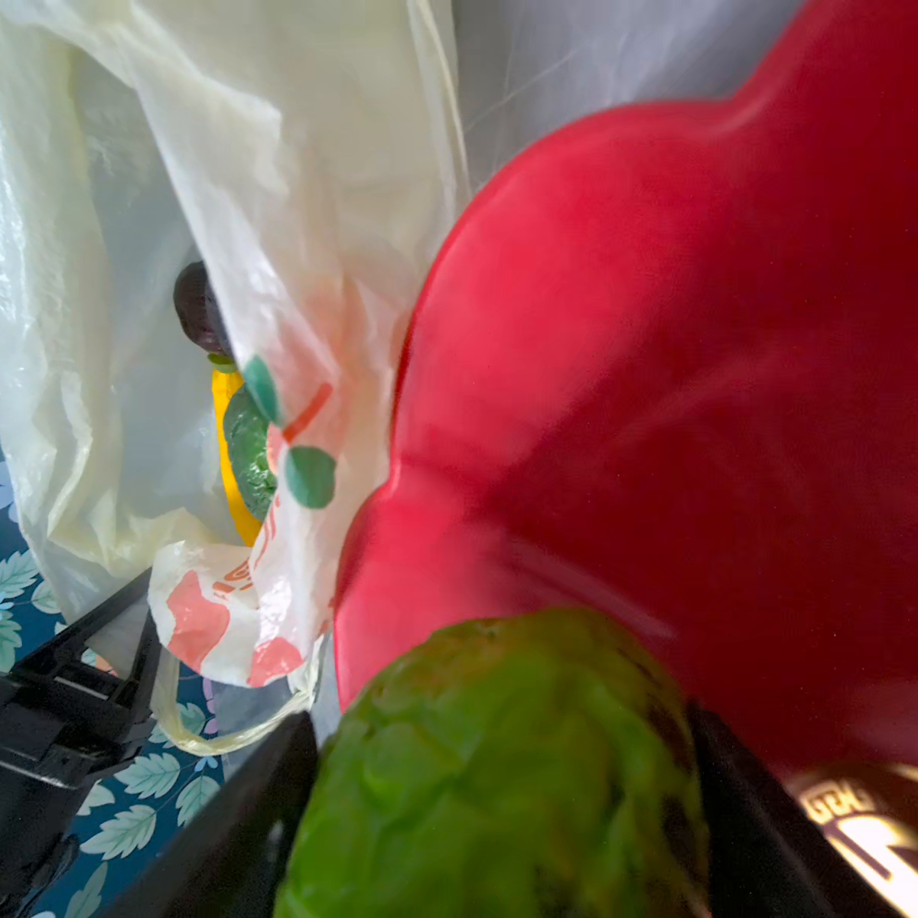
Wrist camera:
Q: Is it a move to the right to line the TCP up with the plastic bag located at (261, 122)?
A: no
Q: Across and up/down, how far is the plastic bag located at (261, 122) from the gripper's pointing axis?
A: left: 35 millimeters, up: 93 millimeters
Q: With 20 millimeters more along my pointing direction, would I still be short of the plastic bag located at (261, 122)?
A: yes
